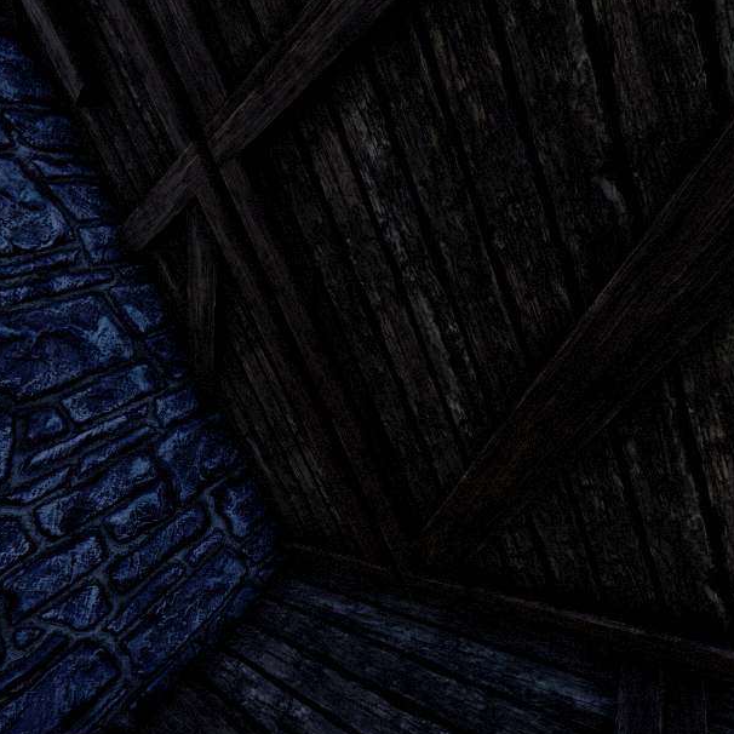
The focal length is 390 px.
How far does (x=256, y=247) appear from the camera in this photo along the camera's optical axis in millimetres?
2106

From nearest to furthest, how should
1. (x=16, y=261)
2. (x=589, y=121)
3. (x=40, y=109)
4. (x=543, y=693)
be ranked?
(x=589, y=121), (x=543, y=693), (x=16, y=261), (x=40, y=109)

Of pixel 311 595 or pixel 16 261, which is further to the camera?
pixel 311 595

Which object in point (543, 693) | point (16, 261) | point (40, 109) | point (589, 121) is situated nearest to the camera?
point (589, 121)

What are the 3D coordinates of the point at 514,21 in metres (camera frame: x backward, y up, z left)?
(-1.18, 1.07, -0.45)

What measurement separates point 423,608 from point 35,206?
148 inches

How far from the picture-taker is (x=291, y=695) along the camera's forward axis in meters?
2.40

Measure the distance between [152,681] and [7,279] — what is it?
286 centimetres

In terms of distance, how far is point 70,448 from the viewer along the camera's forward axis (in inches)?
100.0

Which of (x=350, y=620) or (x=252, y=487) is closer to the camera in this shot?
(x=350, y=620)

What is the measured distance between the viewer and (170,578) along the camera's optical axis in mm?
2874

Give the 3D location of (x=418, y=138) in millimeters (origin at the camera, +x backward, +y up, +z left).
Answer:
(-1484, 884, -197)

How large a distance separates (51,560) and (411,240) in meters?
2.86

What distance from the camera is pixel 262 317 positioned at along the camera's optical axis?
2.33 meters

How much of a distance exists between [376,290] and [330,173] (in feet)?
1.86

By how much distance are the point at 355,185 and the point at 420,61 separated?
1.68 ft

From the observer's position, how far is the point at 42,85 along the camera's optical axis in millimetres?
2707

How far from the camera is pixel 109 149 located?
265 centimetres

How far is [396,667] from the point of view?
2308mm

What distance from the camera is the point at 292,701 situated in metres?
2.36

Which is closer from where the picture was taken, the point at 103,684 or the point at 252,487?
the point at 103,684

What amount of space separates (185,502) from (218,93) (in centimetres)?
275

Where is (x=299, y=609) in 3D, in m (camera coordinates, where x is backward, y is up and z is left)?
(-3.04, -1.89, 0.53)
